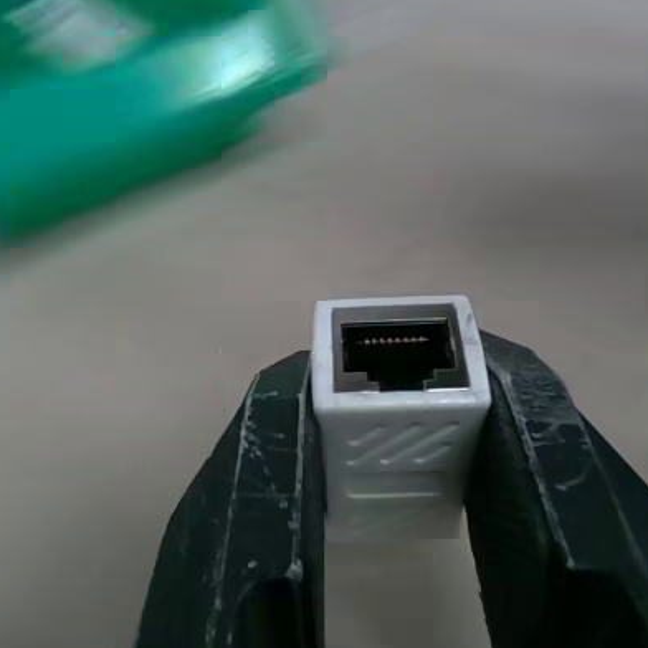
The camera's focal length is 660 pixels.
**Question:** length the white coupler please
A rough figure will do.
**Answer:** about 33 mm

**Question:** the white coupler, width
A rough figure will do.
**Answer:** about 19 mm

**Question:** i need the depth for the white coupler
A rough figure will do.
**Answer:** about 77 mm

